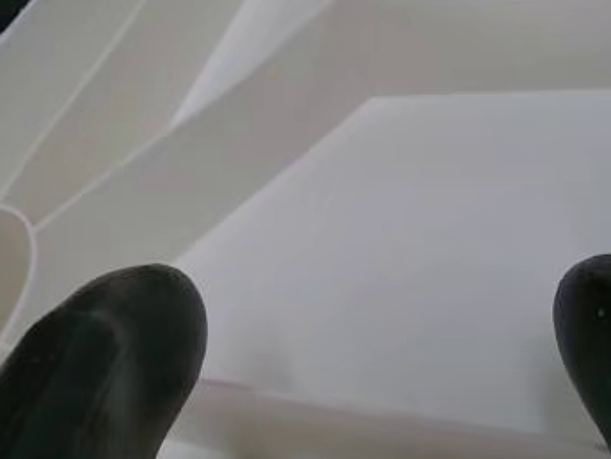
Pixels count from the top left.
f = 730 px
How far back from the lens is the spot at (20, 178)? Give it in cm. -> 17.8 cm.
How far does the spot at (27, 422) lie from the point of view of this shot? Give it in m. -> 0.062 m.
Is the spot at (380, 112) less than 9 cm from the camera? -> Nope.
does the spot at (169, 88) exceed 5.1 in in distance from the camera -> Yep.
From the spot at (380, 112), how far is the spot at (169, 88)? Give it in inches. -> 2.5 in.
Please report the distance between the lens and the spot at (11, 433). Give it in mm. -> 61 mm.
